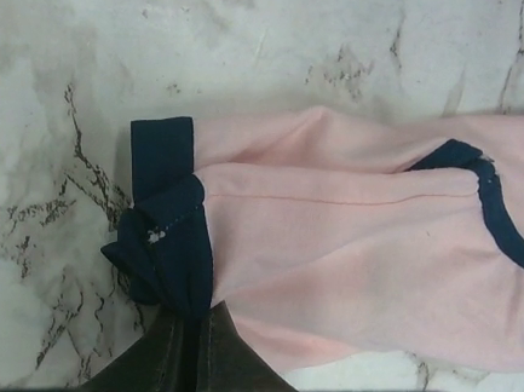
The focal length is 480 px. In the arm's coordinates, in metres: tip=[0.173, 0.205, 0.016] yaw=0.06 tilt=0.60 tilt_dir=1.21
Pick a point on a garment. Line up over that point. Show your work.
Garment: at (441, 240)
Spot straight below the gripper: (193, 298)
Gap right in the picture ≈ 0.083 m
Gap up in the picture ≈ 0.016 m
Picture right, in the arm's axes = (cos(yaw), sin(yaw)) = (cos(0.06), sin(0.06)) = (0.998, 0.060)
Picture up, in the arm's axes = (-sin(yaw), cos(yaw)) = (-0.060, 0.998)
Move = gap right · picture right + gap up · picture up = 0.083 · (0.998, 0.060) + 0.016 · (-0.060, 0.998) = (0.082, 0.021) m
Target = tip + move = (0.173, 0.205) + (0.082, 0.021) = (0.255, 0.226) m
Distance to move = √(0.082² + 0.021²) = 0.085 m
Lined up before the move (within 0.02 m)? 0.085 ≥ 0.02, so no
